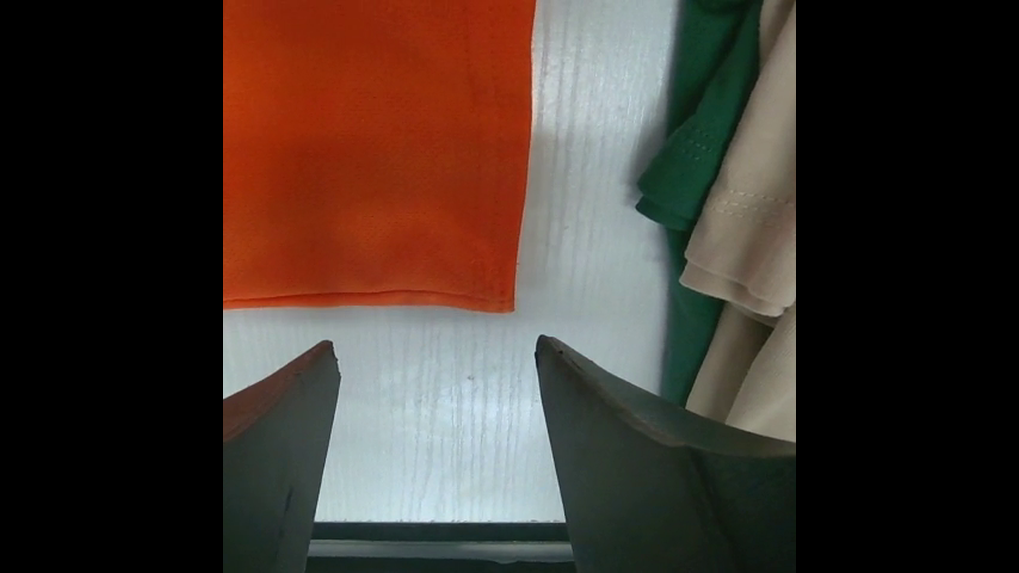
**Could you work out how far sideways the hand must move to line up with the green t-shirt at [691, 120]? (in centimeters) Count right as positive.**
7.0

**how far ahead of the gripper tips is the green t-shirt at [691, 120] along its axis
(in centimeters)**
3.7

